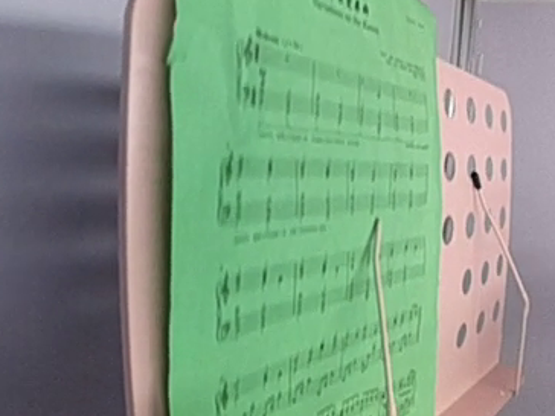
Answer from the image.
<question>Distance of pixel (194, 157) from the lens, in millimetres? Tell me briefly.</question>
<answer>It's about 162 millimeters away.</answer>
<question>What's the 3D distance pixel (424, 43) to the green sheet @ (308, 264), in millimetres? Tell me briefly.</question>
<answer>Straight line: 159 millimeters.</answer>
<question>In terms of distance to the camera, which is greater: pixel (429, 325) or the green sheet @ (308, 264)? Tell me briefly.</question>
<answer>Pixel (429, 325) is deeper.</answer>
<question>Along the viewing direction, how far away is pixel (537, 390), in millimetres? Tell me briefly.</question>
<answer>822 millimeters, roughly.</answer>
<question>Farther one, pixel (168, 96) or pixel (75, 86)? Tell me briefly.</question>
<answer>That would be pixel (75, 86).</answer>
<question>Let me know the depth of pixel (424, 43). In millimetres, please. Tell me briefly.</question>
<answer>It's about 289 millimeters away.</answer>
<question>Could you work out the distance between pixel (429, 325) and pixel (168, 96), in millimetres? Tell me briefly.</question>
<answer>231 millimeters</answer>
